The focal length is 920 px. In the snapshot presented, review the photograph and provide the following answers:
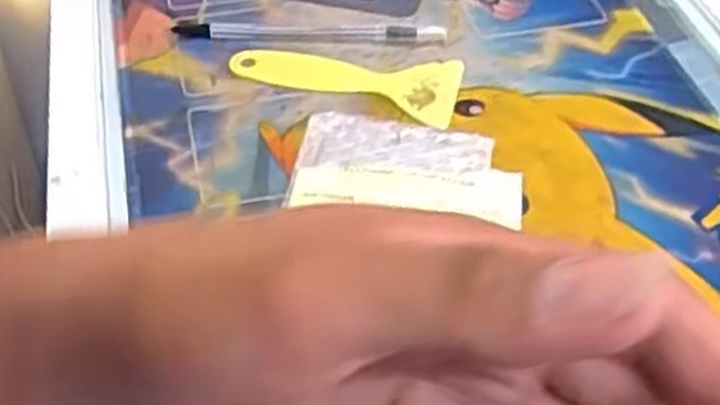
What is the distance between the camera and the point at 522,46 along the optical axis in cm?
52.4

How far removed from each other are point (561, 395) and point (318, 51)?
1.070 feet

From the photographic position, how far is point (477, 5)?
0.550 metres

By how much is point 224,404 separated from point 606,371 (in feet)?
0.294

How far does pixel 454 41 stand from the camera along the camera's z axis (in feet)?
1.717

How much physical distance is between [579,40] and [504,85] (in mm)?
58

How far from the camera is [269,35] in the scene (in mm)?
528

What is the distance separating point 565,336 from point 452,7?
0.418 meters

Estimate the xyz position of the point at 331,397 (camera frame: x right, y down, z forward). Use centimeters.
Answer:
(-0.8, 5.1, 23.7)

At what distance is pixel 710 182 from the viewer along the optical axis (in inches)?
17.60

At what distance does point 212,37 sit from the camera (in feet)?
1.726

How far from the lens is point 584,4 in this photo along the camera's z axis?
54.5 centimetres

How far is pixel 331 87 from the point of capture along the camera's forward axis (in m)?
0.499

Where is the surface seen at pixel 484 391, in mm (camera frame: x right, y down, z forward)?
(30, 47, 230)

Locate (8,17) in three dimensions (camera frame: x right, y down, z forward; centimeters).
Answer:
(-49.6, -26.1, 125.8)

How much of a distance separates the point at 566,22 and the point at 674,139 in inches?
4.11

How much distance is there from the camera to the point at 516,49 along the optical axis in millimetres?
522

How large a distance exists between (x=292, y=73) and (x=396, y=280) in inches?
13.64
